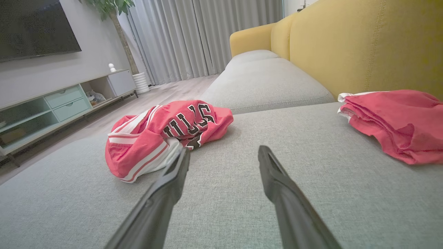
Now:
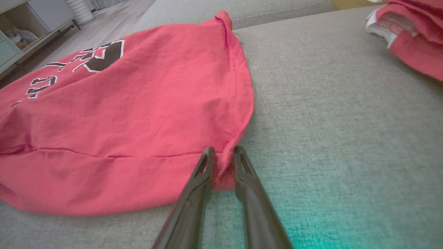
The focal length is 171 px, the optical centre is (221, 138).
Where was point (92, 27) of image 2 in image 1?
[147, 97]
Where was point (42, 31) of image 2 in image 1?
[110, 95]
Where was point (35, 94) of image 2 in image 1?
hidden
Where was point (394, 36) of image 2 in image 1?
[350, 117]
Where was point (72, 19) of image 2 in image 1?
[134, 90]
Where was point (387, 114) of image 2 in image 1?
[344, 149]
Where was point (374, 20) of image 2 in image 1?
[340, 110]
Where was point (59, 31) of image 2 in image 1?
[121, 96]
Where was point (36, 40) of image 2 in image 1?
[104, 101]
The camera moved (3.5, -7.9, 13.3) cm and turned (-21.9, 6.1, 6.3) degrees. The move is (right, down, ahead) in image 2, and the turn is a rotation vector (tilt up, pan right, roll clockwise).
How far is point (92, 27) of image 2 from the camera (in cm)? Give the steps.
Match in image 1: (147, 97)
Lens distortion: too large to triangulate
Depth by eye ≈ 212.6 cm
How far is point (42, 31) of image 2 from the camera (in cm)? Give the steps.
Match in image 1: (110, 95)
Lens distortion: too large to triangulate
Depth by eye ≈ 180.5 cm
